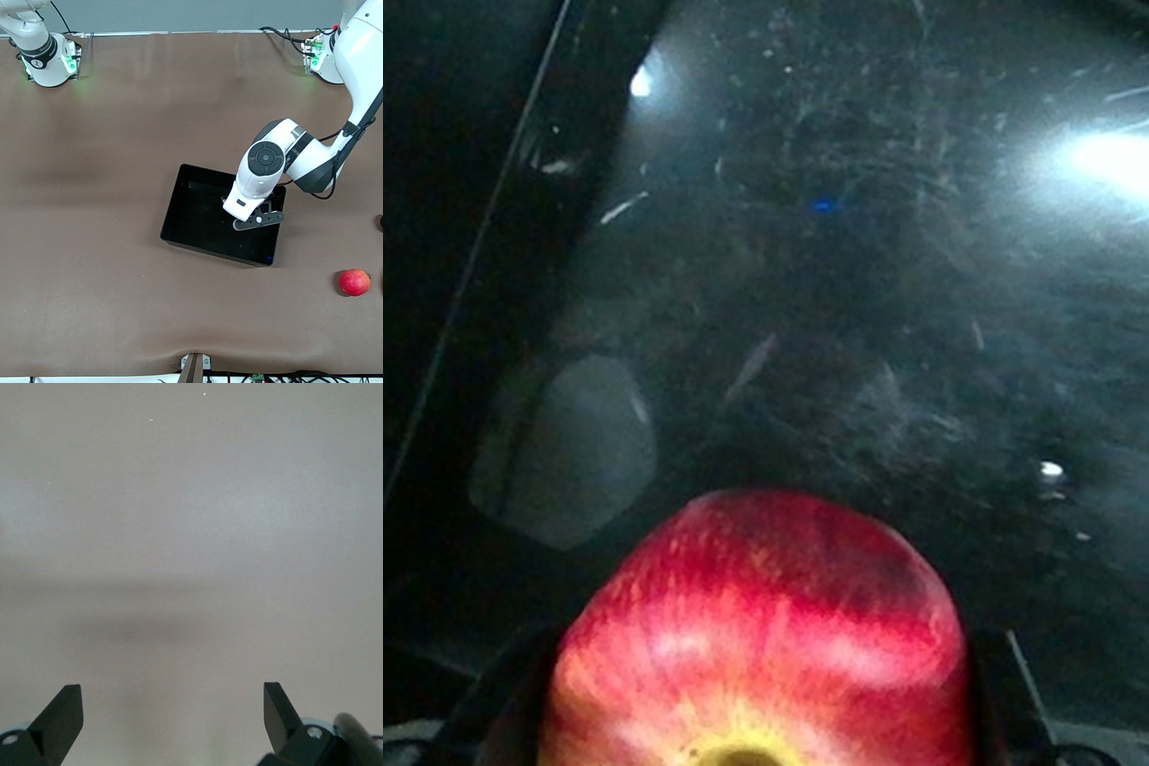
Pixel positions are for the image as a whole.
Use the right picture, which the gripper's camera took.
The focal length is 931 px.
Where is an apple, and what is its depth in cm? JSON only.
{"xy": [757, 712], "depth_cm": 12.5}
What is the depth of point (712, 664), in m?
0.126
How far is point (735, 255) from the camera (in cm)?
22.0
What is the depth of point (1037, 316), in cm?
22.0
